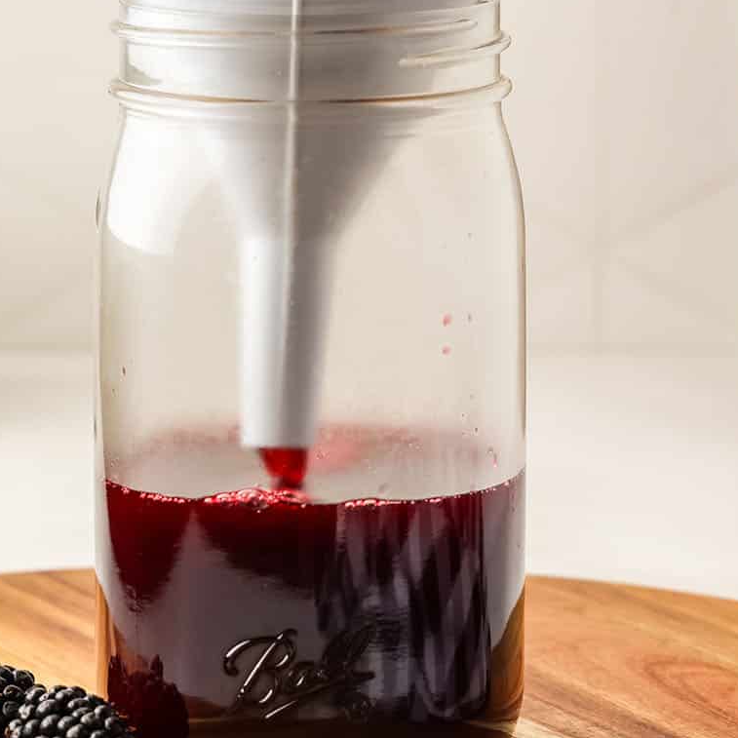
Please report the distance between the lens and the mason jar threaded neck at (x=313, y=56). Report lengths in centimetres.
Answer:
Measured from the camera, the mason jar threaded neck at (x=313, y=56) is 68 cm away.
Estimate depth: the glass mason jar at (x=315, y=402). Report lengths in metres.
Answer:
The depth of the glass mason jar at (x=315, y=402) is 0.69 m.
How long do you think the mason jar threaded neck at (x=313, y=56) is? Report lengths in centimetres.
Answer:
Physically, the mason jar threaded neck at (x=313, y=56) is about 8 cm in length.
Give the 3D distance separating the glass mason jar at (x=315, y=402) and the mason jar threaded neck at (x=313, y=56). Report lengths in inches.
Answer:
The distance from the glass mason jar at (x=315, y=402) to the mason jar threaded neck at (x=313, y=56) is 3 in.
